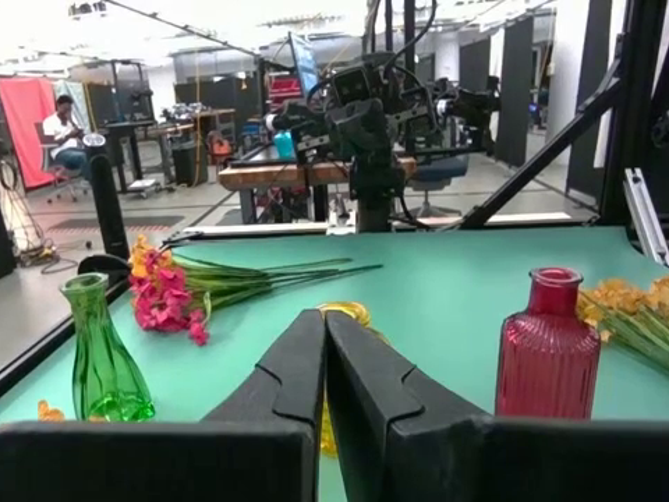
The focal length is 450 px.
Suppose the left side of the image were blacked out. Would the green vase at <110, 392> be hidden?
yes
From the camera's view, to sweep the red vase at <548, 340> away from the gripper, do you sweep to the right?
yes
Turn this picture through a full turn: is the green vase at <110, 392> then on the right or left of it?
left
